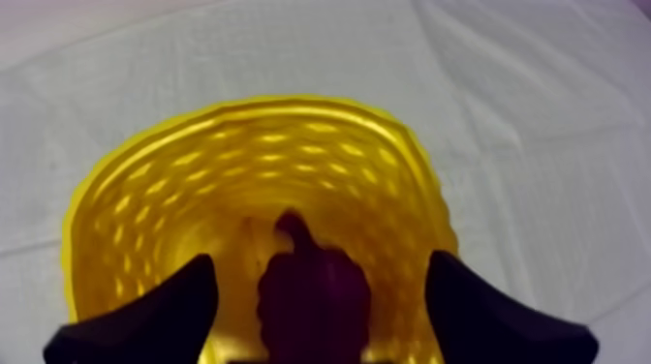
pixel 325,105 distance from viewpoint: 18.4 centimeters.
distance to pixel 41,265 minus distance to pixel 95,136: -3.8 centimeters.
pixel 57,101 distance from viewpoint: 26.9 centimeters.
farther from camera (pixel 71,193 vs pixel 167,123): Pixel 71,193.
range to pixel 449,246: 17.6 centimeters.
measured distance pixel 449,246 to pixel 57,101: 34.1 centimeters.
